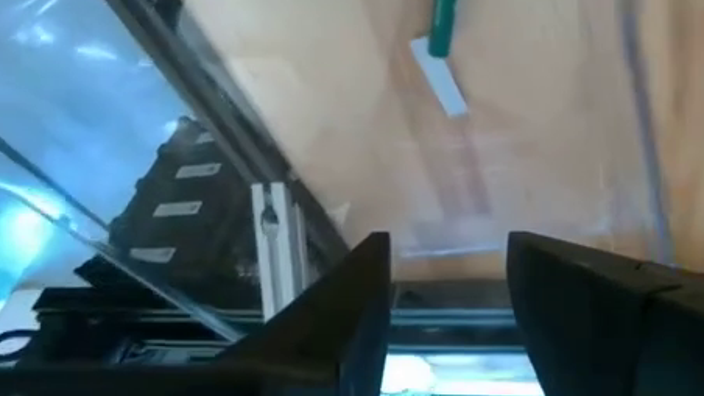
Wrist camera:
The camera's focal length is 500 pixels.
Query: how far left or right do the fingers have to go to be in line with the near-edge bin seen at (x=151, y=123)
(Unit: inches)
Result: From here, 6 inches to the left.
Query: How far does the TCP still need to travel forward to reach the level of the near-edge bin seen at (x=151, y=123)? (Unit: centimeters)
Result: Around 15 centimeters to go.
